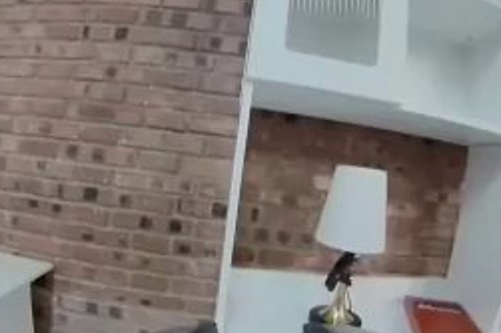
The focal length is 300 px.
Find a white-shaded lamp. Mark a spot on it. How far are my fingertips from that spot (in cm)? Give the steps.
Where the fingertips would meet: pixel (281, 314), depth ≈ 11.0 cm
White-shaded lamp: pixel (352, 222), depth ≈ 60.4 cm
Ahead = object depth − fingertip depth = 60.4 − 11.0 = 49.4 cm
Right of the fingertips ≈ 18.1 cm
Down from the fingertips ≈ 4.3 cm
Total distance = √(ahead² + right² + down²) = √(49.4² + 18.1² + 4.3²) = 52.8 cm
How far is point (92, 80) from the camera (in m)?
0.789
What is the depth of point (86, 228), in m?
0.812
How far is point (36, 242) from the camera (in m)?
0.798
